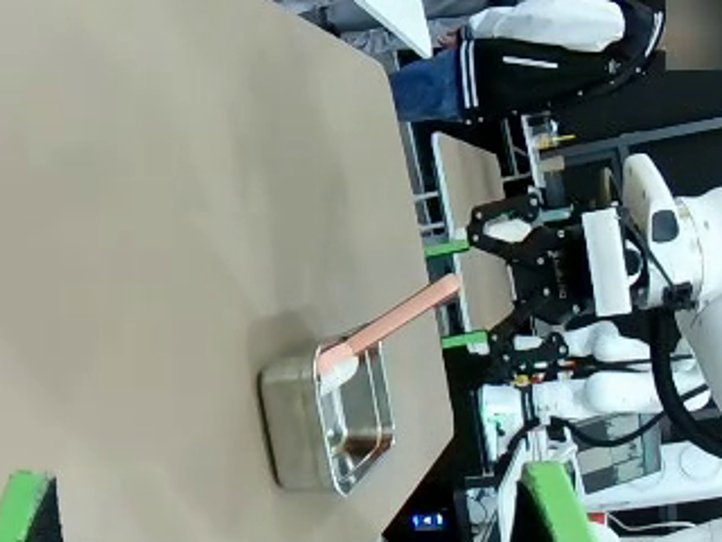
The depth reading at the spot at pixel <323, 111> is 93.6 cm.
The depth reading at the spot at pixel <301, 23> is 90.9 cm.
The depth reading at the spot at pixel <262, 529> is 61.7 cm.
